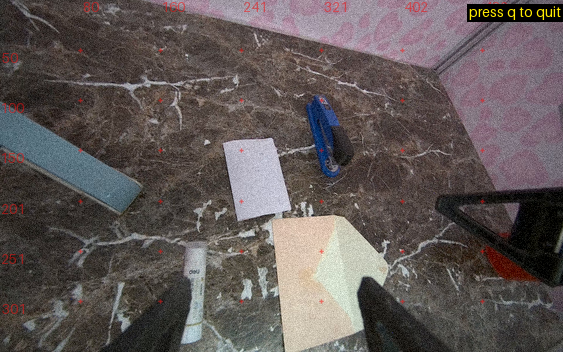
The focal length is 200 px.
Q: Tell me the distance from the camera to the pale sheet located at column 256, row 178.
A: 12.3 in
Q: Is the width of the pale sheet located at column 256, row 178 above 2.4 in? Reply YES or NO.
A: YES
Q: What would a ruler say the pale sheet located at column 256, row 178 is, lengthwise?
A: 4.8 in
